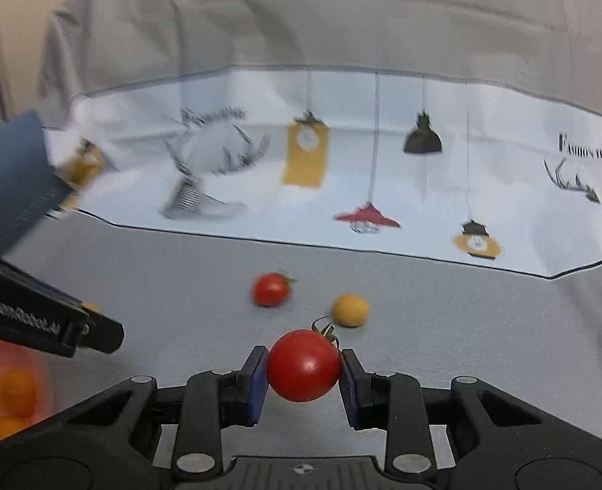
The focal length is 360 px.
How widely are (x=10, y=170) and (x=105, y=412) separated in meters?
0.529

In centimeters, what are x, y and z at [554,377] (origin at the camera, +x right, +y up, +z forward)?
(21.1, -10.6, 23.7)

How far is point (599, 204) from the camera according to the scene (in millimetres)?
389

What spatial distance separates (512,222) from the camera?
425mm

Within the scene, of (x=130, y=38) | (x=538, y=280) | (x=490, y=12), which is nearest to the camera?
(x=538, y=280)

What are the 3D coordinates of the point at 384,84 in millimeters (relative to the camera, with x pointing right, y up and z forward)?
(119, 233, 487)

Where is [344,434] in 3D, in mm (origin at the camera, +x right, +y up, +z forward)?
(29, -126, 221)

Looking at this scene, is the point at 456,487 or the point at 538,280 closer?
the point at 456,487

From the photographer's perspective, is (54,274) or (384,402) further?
(54,274)

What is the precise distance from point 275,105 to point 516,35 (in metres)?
0.397

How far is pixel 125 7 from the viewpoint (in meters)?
0.482

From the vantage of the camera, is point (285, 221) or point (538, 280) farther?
point (285, 221)

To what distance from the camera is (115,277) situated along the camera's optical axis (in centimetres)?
36.6

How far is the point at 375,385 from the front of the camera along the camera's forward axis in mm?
100

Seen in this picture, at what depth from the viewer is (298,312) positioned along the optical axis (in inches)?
12.68

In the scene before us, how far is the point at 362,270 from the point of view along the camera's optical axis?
368mm

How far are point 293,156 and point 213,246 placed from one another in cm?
19.9

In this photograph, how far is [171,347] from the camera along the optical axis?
0.947 ft

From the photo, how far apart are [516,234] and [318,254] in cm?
25.4

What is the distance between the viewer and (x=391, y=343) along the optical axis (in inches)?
11.31

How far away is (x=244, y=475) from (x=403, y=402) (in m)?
0.043

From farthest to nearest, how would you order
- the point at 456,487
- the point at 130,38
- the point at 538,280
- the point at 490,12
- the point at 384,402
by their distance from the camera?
the point at 130,38 > the point at 490,12 > the point at 538,280 > the point at 384,402 > the point at 456,487

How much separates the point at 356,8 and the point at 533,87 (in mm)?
293
